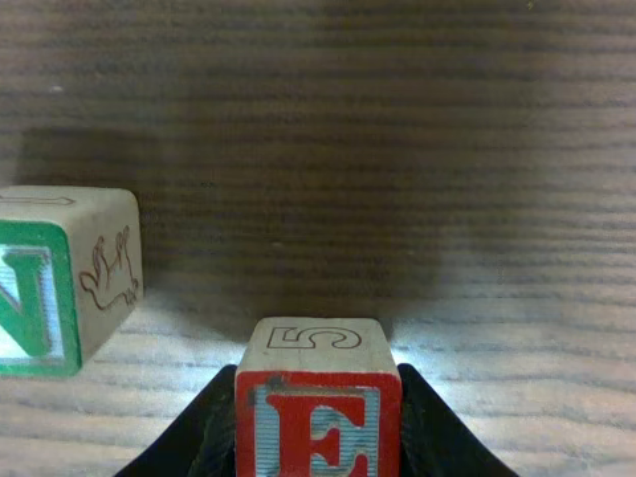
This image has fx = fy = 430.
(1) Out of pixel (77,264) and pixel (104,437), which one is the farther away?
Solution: pixel (104,437)
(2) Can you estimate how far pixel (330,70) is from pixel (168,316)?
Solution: 69 millimeters
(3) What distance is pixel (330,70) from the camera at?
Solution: 90 millimeters
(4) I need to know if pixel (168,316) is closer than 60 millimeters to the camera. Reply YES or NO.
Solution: NO
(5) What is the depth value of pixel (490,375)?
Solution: 111 millimeters
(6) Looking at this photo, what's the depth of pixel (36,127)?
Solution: 93 millimeters
